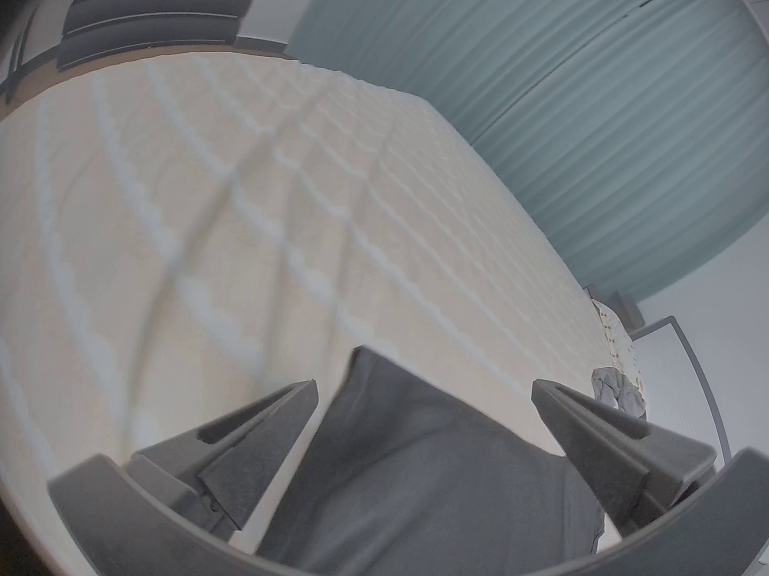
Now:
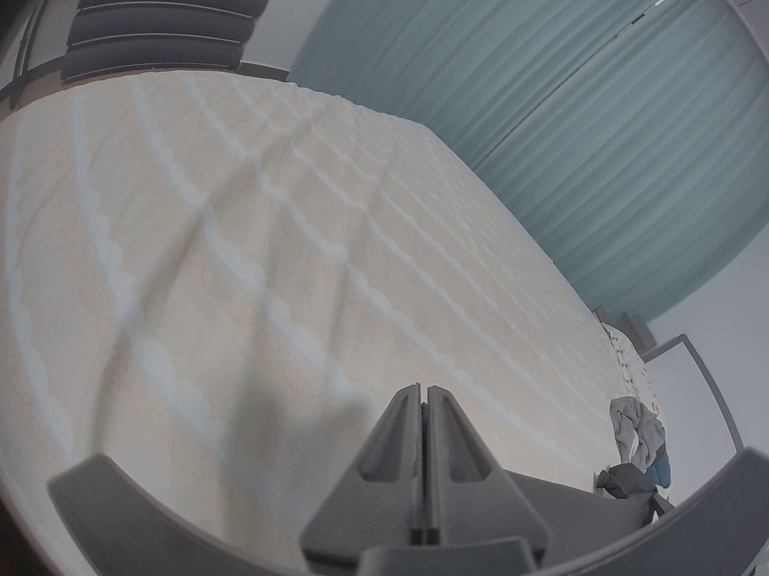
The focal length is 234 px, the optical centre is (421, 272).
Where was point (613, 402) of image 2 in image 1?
[595, 370]
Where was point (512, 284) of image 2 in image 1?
[500, 252]
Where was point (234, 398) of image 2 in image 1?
[261, 321]
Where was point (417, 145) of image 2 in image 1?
[415, 118]
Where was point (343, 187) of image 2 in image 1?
[346, 159]
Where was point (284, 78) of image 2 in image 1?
[284, 51]
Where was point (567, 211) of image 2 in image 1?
[563, 188]
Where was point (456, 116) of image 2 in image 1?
[456, 89]
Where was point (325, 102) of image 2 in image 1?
[326, 78]
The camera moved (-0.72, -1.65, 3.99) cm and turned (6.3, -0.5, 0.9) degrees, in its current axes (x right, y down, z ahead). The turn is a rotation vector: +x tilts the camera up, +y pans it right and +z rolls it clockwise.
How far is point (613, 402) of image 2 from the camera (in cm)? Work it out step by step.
Same point in image 1: (595, 370)
Lens distortion: too large to triangulate
Depth ≈ 50.2 cm
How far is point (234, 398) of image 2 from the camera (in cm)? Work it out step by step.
Same point in image 1: (261, 321)
Lens distortion: too large to triangulate
Depth ≈ 9.2 cm
